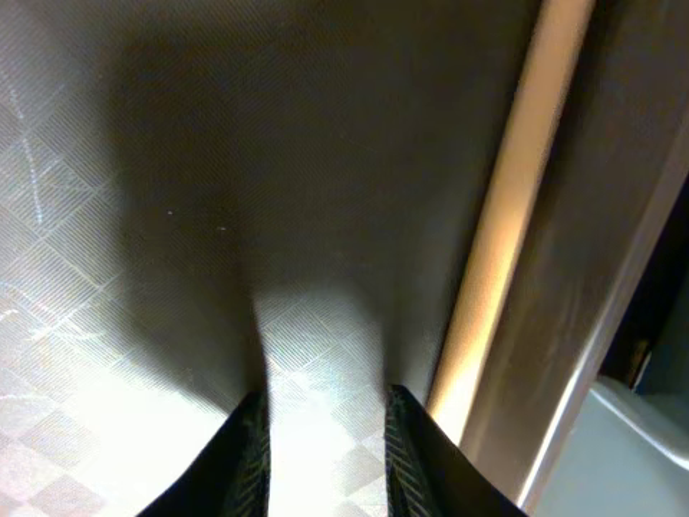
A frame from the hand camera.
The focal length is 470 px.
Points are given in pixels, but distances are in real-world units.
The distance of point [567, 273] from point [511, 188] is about 2.0 cm.
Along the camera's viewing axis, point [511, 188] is 8.2 cm out.
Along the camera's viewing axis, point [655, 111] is 7.4 cm out.
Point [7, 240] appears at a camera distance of 7.3 cm.
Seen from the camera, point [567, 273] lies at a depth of 8.6 cm.
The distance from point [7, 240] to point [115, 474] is 5.4 cm.
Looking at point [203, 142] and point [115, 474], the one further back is point [115, 474].
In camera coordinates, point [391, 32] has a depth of 7.0 cm.
